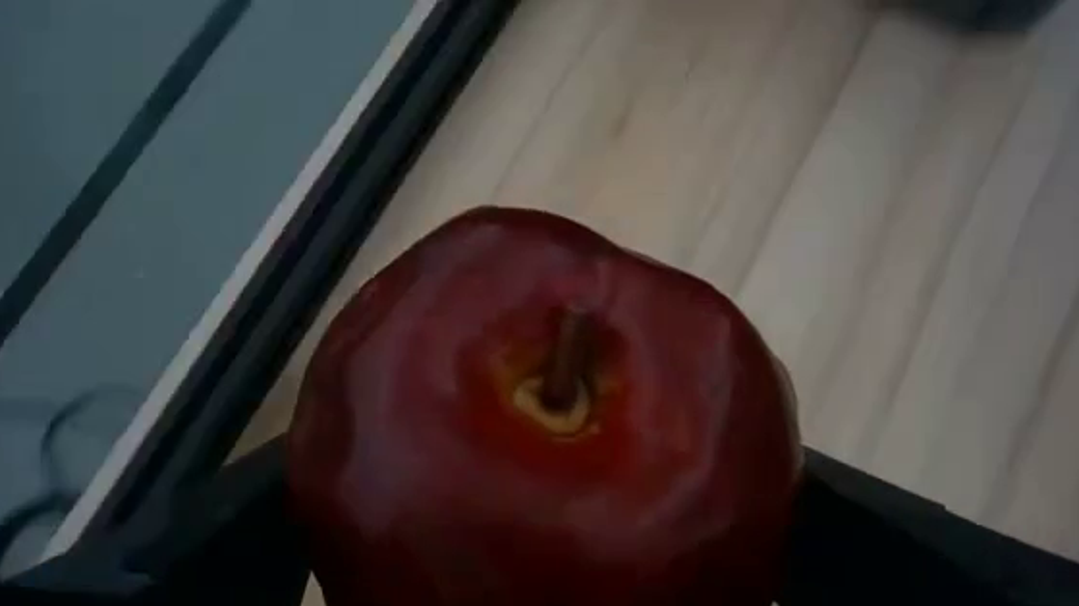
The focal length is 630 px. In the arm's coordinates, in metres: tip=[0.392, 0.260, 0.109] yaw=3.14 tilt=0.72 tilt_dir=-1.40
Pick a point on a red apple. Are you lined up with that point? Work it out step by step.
Red apple: at (539, 454)
Where the gripper would land, going straight down: (544, 462)
Gap right in the picture ≈ 0.003 m
Gap up in the picture ≈ -0.007 m
Picture right, in the arm's axes = (cos(yaw), sin(yaw)) = (cos(3.14), sin(3.14)) = (-1.000, 0.002)
Picture up, in the arm's axes = (-sin(yaw), cos(yaw)) = (-0.002, -1.000)
Move = gap right × picture right + gap up × picture up = 0.003 × (-1.000, 0.002) + (-0.007) × (-0.002, -1.000) = (-0.003, 0.007) m
New position = tip + move = (0.392, 0.260) + (-0.003, 0.007) = (0.389, 0.267) m
Distance to move = √((-0.003)² + 0.007²) = 0.008 m
Lined up (within 0.02 m)? 0.008 < 0.02, so yes
